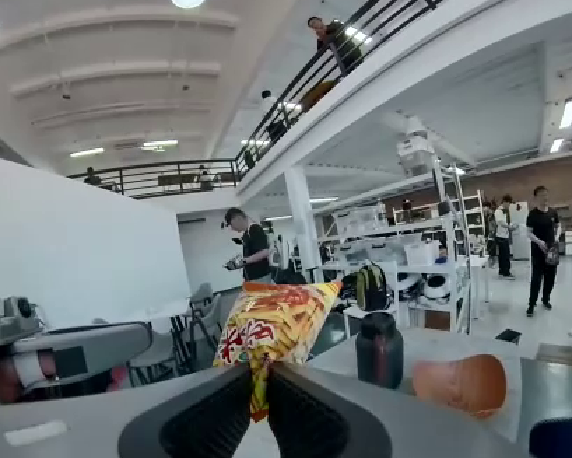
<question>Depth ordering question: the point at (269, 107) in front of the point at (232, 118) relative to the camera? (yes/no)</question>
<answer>yes</answer>
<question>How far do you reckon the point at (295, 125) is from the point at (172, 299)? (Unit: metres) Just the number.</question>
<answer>3.09</answer>
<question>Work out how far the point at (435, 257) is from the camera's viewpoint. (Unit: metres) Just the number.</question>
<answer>1.85</answer>
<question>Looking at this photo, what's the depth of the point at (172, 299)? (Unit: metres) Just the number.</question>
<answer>2.85</answer>
